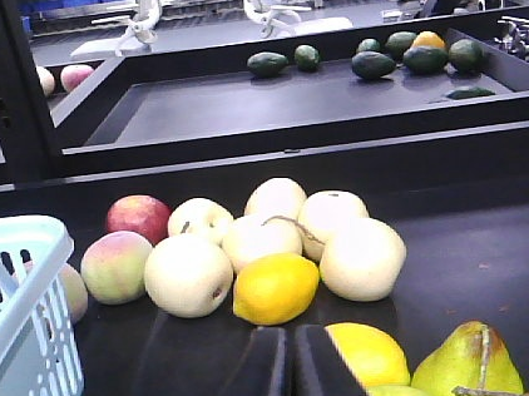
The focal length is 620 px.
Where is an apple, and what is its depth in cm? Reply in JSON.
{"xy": [189, 270], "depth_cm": 59.3}
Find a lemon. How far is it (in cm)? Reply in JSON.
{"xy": [276, 287], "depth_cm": 57.1}
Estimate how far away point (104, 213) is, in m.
0.844
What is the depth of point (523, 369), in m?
0.502
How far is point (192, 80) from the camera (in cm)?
157.0
